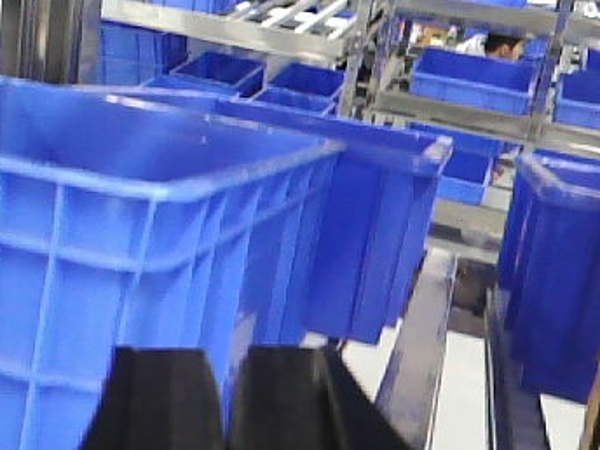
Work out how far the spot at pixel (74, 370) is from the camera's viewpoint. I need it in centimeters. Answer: 31.8
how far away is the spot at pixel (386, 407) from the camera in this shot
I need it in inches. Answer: 22.0
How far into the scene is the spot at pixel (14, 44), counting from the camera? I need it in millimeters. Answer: 1009
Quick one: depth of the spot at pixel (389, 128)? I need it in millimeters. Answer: 1129
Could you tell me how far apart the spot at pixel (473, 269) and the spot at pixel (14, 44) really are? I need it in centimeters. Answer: 64.1
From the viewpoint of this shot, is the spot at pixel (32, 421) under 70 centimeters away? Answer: Yes
